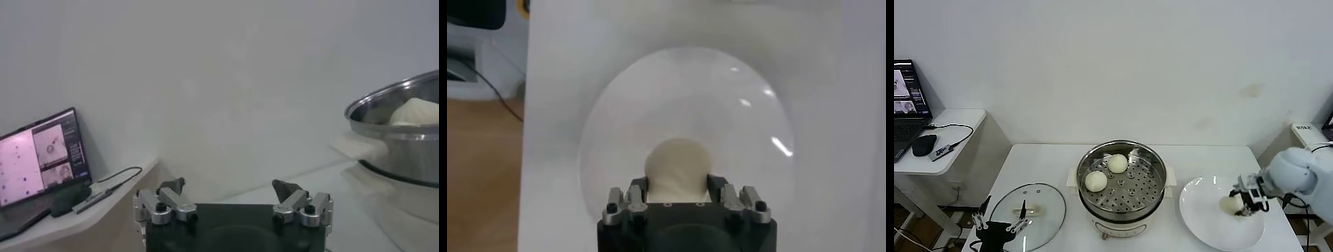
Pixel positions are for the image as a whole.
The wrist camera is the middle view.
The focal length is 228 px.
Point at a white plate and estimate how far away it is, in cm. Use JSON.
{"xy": [612, 116], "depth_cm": 29.3}
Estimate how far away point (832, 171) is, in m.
0.405
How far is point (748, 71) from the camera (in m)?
0.322
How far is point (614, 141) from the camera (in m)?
0.300
